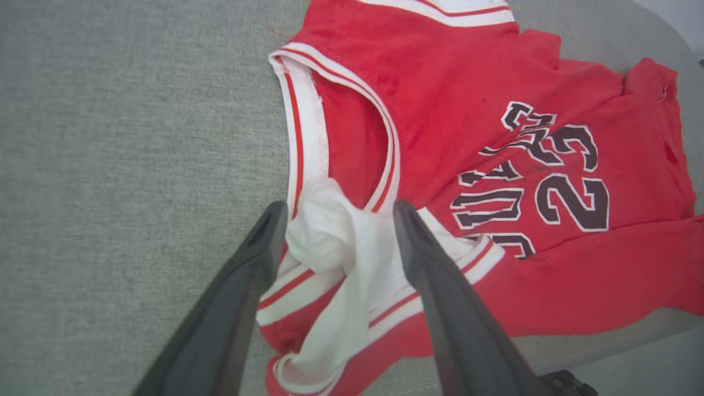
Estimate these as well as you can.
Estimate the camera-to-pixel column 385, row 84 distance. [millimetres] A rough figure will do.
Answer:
Roughly 183 millimetres
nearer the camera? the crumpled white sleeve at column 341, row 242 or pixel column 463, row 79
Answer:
The crumpled white sleeve at column 341, row 242
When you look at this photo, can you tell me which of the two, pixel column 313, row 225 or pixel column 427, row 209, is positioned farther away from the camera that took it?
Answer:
Pixel column 427, row 209
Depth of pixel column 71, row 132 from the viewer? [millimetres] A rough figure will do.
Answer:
Roughly 135 millimetres
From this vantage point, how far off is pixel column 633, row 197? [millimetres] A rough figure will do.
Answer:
Roughly 231 millimetres
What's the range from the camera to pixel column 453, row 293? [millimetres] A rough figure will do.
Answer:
Roughly 67 millimetres
